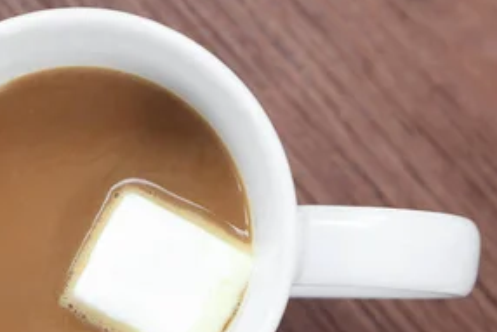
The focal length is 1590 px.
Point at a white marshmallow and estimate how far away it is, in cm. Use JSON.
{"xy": [159, 278], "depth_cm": 32.0}
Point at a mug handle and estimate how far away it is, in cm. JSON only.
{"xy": [384, 254], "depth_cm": 29.1}
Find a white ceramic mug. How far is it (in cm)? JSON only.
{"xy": [270, 202], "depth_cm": 30.2}
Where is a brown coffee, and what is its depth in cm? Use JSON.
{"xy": [44, 221], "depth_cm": 32.5}
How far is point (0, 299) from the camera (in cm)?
32.4
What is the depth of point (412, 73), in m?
0.349
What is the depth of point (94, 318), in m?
0.323
